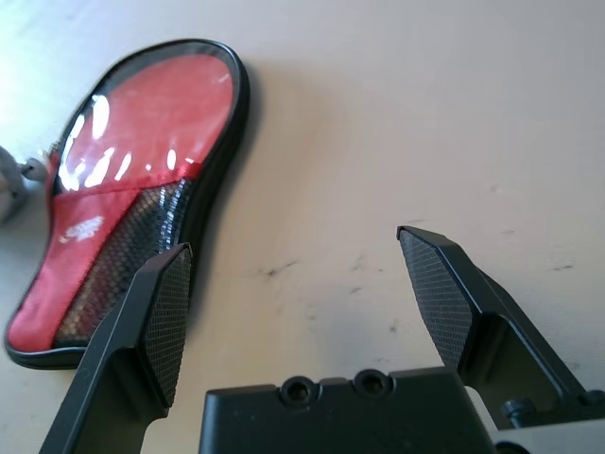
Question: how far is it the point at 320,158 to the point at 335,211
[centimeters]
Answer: 4.1 centimeters.

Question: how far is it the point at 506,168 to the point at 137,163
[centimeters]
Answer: 23.1 centimeters.

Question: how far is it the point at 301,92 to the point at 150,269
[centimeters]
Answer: 20.1 centimeters.

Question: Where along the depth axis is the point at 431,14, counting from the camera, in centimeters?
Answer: 25.9 centimeters.

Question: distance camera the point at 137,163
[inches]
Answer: 10.2 inches.

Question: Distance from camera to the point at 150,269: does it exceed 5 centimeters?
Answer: Yes.

